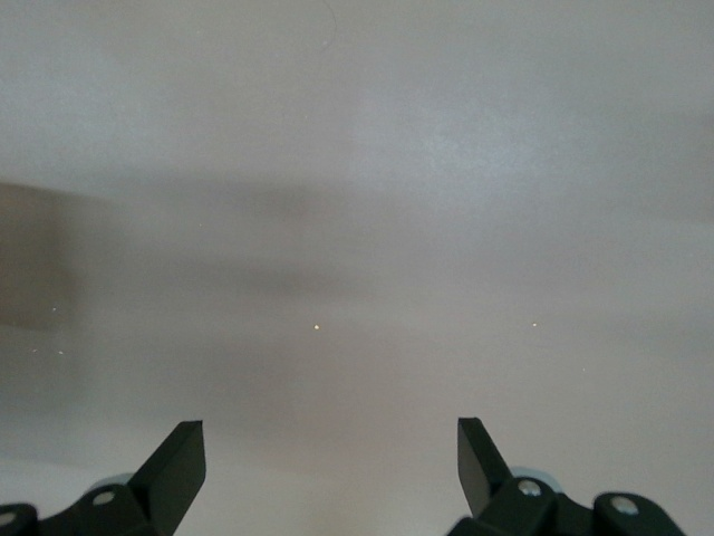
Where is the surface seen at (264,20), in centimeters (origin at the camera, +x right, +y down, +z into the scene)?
(-9.4, -24.6, 42.3)

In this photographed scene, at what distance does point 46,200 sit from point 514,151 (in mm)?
509

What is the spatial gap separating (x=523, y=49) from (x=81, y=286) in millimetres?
541

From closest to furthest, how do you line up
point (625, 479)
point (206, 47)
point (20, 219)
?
point (206, 47) < point (20, 219) < point (625, 479)

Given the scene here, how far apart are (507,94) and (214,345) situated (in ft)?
1.38

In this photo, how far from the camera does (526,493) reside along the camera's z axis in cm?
10.2

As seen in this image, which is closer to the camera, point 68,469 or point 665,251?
point 665,251

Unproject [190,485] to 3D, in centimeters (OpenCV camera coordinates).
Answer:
(-5.4, 6.9, 13.8)

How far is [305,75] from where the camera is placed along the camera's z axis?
17.07 inches

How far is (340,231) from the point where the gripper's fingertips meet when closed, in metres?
0.32

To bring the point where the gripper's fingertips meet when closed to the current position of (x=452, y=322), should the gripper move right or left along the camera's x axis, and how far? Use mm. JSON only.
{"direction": "right", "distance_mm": 115}

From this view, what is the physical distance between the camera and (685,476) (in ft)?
1.70

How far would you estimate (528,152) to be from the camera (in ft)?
1.45

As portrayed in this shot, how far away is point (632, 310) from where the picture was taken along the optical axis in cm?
47.5

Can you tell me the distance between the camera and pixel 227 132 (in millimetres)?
449

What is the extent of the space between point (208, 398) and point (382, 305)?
0.794 ft

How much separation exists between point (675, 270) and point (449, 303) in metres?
0.24

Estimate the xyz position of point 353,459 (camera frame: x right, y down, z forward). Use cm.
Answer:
(-0.8, 23.5, 53.3)

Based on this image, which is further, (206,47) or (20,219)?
(20,219)

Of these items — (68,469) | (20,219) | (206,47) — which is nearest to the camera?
(206,47)

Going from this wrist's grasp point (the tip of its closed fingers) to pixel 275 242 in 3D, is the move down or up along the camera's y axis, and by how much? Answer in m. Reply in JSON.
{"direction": "up", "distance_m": 0.089}

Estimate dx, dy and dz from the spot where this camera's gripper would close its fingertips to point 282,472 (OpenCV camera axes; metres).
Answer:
(-0.086, 0.196, 0.378)

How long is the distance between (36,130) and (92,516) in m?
0.50

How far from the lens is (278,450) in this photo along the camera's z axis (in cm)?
53.5

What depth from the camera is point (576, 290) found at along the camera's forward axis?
0.47m

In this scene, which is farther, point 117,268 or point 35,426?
point 35,426

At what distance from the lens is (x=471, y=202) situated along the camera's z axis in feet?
1.50
